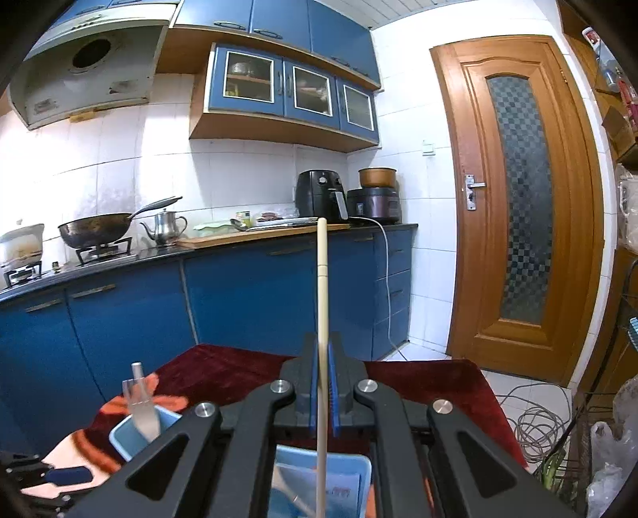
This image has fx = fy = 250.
**What is the Euclidean distance between the brown wooden door near x=518, y=199 and the counter near x=255, y=234? No need to be exact. Write numbers in words.**
One hundred sixteen centimetres.

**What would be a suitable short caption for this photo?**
Robot gripper in a blue-cabinet kitchen

**How far is point x=226, y=213 located from point x=148, y=242? No need to be exact. Write numbers in words.**
Forty-two centimetres.

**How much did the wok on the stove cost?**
The price of the wok cannot be determined from the photo.

**in the picture how much farther away the brown wooden door near x=518, y=199 is than point x=154, y=305
No need to be exact. Write numbers in words.**
Twenty-six centimetres.

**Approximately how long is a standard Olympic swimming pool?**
A standard Olympic swimming pool is 50 metres long.

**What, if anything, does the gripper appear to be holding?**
It appears to be holding a thin, light-coloured stick upright between its jaws.

